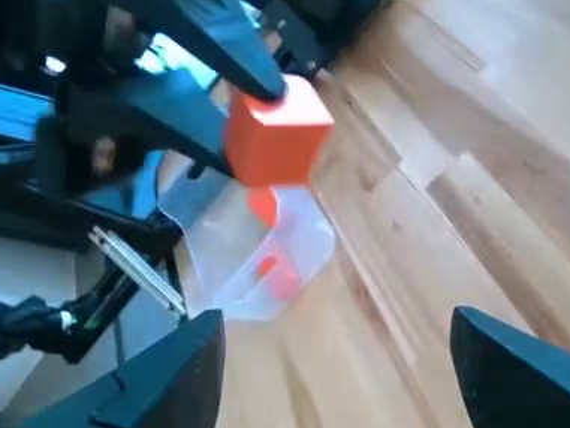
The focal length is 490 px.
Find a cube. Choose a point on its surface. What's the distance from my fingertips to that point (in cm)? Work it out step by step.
Where the fingertips would meet: pixel (343, 326), depth ≈ 10.9 cm
Cube: pixel (276, 133), depth ≈ 17.3 cm
Forward = object depth - fingertip depth = 17.3 - 10.9 = 6.4 cm
Right of the fingertips ≈ -1.8 cm
Down from the fingertips ≈ -5.8 cm
Distance = √(forward² + right² + down²) = √(6.4² + (-1.8)² + (-5.8)²) = 8.8 cm
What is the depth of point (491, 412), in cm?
8.7
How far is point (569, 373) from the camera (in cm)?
7.3
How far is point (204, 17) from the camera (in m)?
0.17
